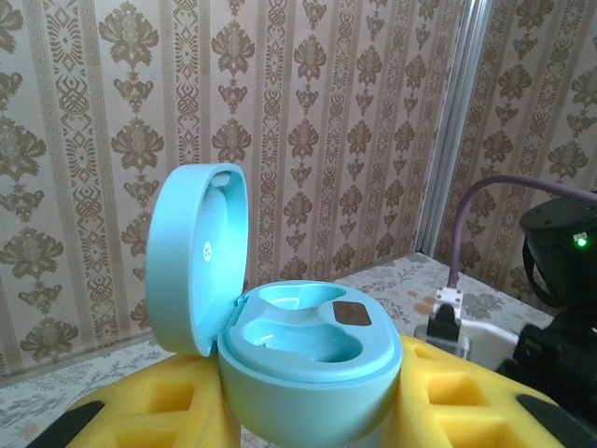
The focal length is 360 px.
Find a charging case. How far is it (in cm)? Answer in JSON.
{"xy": [320, 396], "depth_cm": 6.0}
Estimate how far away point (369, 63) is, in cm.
69.0
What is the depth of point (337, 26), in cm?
62.1
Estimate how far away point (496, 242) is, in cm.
84.8
